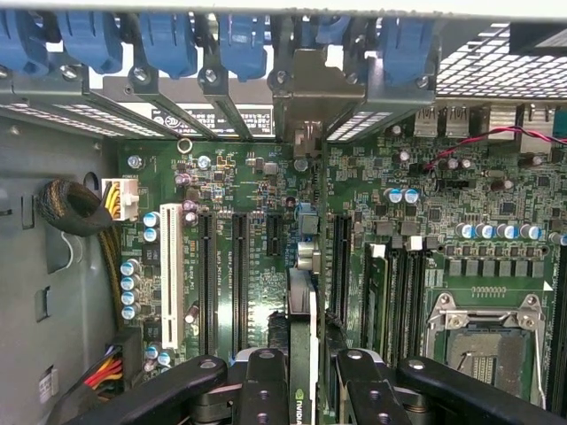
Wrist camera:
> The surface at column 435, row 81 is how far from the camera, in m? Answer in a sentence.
The depth is 0.101 meters.
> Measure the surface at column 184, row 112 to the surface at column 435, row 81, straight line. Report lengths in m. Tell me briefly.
Close to 0.087 meters.
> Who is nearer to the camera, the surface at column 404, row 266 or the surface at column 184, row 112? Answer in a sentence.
The surface at column 184, row 112 is nearer.
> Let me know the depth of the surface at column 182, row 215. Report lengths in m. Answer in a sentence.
The surface at column 182, row 215 sits about 0.207 meters away.
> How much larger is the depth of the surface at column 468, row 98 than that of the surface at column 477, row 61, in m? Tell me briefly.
About 0.052 meters.
